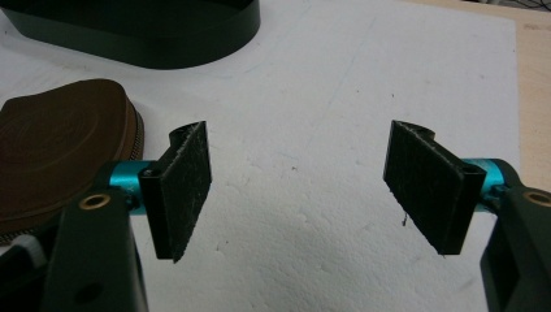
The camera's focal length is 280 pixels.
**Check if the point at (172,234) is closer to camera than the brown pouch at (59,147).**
yes

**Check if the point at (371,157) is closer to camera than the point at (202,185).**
no

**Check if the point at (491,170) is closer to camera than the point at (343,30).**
yes

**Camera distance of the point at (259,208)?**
around 0.15 meters

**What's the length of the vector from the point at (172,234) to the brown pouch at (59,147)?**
around 0.13 meters

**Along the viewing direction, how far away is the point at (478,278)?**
around 0.13 meters

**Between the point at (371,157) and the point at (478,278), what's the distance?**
around 0.08 meters

